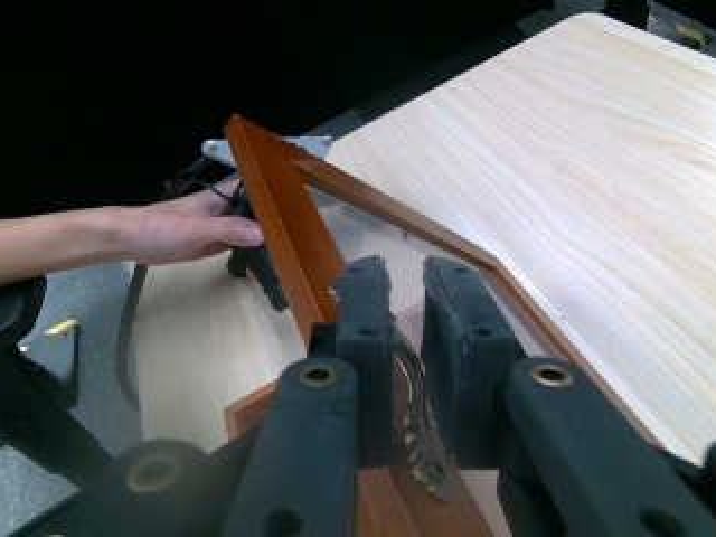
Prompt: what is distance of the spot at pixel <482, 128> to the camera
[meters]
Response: 0.490 m

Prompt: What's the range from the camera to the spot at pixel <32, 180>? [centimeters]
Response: 87.1 cm

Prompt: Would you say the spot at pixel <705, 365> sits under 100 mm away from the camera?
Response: no

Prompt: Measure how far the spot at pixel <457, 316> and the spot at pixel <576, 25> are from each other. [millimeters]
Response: 591 mm

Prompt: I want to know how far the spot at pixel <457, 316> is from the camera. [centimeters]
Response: 8.9 cm

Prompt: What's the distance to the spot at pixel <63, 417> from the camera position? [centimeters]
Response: 51.3 cm

